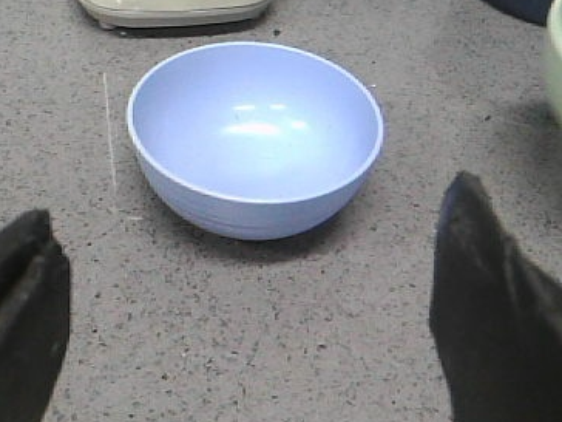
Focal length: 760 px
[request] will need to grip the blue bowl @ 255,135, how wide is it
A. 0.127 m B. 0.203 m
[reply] A
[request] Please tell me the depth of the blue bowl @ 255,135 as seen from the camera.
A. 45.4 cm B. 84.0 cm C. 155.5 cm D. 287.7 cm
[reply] A
